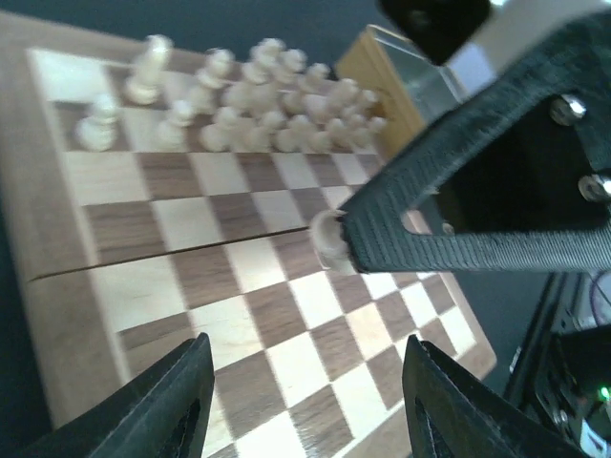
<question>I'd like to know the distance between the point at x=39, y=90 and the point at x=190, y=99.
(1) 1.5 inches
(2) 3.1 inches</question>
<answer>(2) 3.1 inches</answer>
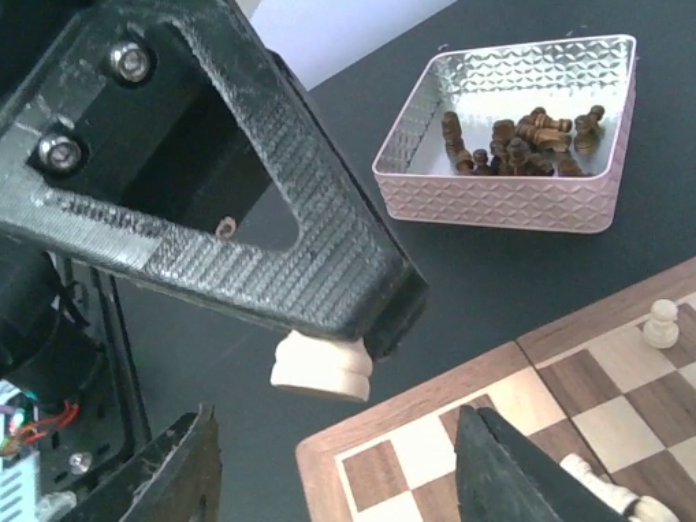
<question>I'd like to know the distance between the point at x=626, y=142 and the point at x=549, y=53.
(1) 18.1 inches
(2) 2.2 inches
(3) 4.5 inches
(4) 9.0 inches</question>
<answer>(3) 4.5 inches</answer>
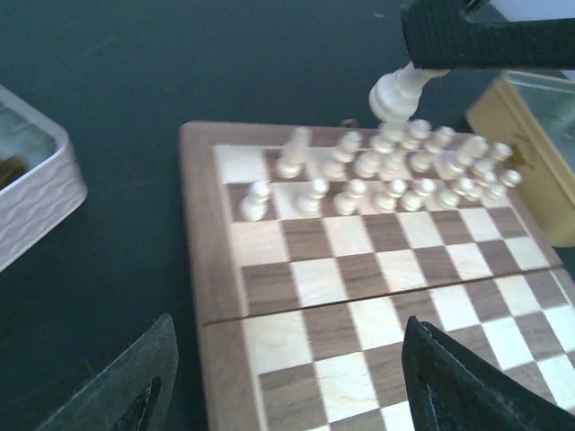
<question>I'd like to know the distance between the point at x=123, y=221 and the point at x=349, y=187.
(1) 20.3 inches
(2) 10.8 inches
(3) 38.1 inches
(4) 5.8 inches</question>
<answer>(4) 5.8 inches</answer>
